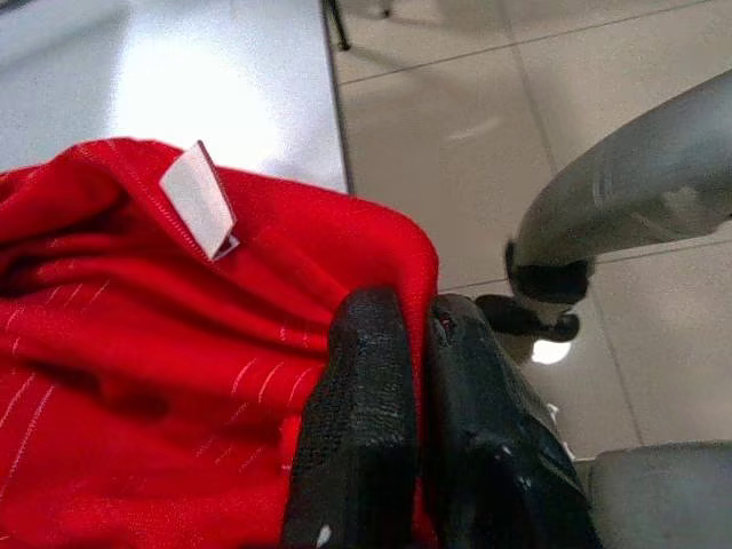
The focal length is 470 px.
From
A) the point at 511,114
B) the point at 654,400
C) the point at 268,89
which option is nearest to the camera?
the point at 268,89

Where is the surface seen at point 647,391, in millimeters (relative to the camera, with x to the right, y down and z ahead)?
(475, 188, 759)

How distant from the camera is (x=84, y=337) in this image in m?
0.116

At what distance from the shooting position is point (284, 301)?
0.358 ft

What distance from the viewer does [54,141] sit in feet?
0.685

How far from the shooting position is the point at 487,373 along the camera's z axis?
0.217ft

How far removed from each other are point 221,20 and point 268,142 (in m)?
0.078

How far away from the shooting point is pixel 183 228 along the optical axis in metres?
0.108

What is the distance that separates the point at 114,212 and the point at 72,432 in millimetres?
62

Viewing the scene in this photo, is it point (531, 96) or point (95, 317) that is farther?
point (531, 96)

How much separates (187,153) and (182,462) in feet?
0.243

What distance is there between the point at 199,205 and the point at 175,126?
11.6 cm

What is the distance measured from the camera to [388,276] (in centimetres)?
9.3

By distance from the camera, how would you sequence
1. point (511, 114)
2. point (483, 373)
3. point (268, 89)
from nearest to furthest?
point (483, 373) → point (268, 89) → point (511, 114)

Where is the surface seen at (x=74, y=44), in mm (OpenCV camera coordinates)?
(-145, -119, 227)

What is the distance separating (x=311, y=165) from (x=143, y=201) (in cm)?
8.1

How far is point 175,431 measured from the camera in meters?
0.115

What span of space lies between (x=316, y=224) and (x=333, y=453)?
5.7cm

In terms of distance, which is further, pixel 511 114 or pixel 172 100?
pixel 511 114

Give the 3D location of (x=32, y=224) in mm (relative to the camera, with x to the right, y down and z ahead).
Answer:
(-97, -16, 132)

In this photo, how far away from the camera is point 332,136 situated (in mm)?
184

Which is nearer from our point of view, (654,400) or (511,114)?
(654,400)

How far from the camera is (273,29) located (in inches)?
8.18
